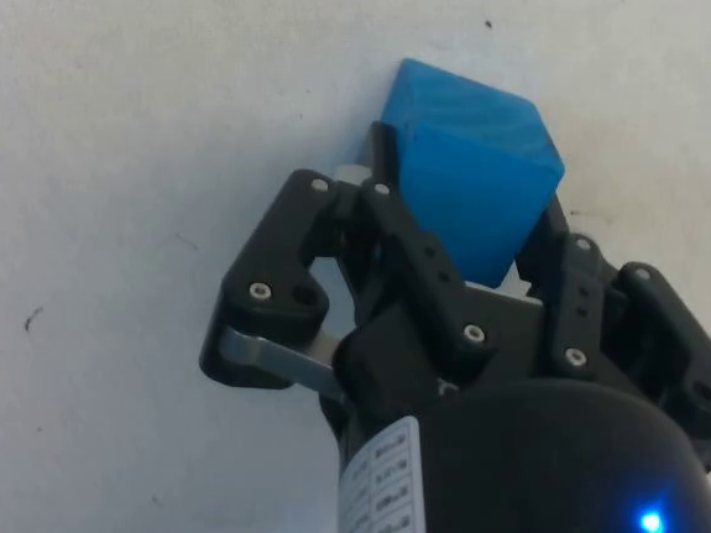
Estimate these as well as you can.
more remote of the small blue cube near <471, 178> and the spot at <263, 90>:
The spot at <263, 90>
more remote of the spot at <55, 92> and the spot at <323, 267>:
The spot at <323, 267>
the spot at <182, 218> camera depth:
0.289 meters
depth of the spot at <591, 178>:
0.285 meters
